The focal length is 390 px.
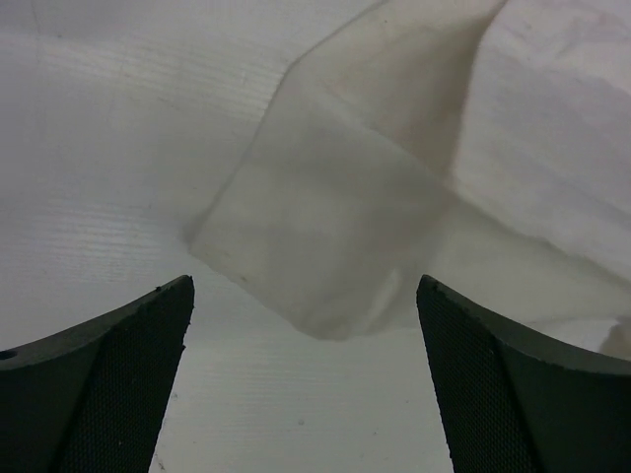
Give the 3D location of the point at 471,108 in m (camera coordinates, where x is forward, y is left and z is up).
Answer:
(0.245, -0.096, 0.084)

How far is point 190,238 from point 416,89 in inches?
6.28

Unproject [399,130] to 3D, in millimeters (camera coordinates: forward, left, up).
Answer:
(235, -48, 67)

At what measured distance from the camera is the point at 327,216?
9.32 inches

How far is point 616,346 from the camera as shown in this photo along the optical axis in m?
0.357

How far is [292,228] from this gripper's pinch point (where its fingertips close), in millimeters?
90

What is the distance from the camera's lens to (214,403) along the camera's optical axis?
0.250 metres

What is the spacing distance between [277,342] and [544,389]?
19.9 centimetres

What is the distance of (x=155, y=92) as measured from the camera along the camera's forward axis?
0.190 m

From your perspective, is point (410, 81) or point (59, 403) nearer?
point (59, 403)

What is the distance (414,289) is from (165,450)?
199 millimetres

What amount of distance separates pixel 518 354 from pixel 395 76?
18.9 cm

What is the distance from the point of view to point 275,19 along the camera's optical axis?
0.197 meters

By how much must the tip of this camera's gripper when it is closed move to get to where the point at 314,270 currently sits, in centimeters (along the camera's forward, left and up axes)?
(9.6, -0.3, 0.5)

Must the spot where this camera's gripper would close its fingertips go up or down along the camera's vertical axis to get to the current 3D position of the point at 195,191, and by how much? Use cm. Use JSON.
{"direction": "up", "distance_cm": 5.1}

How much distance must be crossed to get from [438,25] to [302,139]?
105mm

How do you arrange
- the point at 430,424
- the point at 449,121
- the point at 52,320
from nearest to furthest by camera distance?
the point at 52,320 < the point at 449,121 < the point at 430,424

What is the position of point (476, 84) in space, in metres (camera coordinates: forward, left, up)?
(0.242, -0.098, 0.098)

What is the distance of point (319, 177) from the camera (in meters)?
0.228

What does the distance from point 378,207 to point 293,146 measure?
67 mm

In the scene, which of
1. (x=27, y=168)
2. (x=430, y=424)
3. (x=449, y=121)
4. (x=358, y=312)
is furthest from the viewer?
(x=430, y=424)

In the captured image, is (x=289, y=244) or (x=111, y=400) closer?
(x=111, y=400)

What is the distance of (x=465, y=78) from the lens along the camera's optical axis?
9.37 inches

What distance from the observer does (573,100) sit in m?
0.268

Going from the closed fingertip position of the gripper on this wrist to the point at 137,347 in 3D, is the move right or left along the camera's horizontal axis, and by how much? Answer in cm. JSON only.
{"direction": "left", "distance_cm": 4.3}

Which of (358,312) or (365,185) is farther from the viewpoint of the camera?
(358,312)

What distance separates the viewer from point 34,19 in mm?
168
